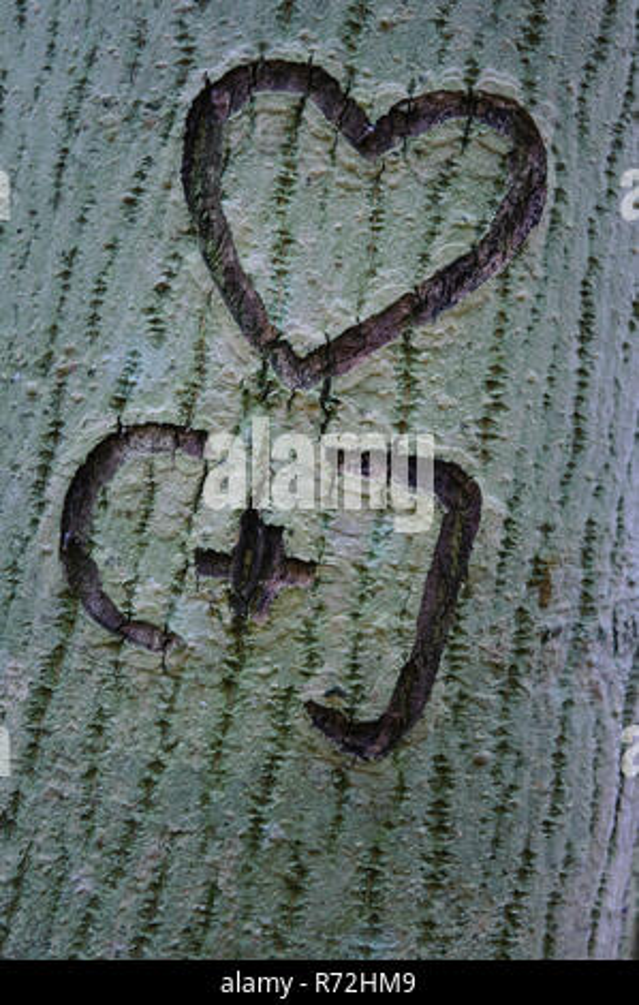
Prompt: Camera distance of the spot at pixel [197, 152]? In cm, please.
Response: ~54.7 cm

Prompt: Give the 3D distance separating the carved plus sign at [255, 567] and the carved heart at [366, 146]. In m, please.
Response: ~0.145 m

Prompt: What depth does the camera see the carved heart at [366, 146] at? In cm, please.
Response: ~54.3 cm

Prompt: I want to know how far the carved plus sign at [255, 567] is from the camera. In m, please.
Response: ~0.531 m

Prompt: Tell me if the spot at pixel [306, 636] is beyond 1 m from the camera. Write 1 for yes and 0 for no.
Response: 0

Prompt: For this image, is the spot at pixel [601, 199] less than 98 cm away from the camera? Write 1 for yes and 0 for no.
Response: 1

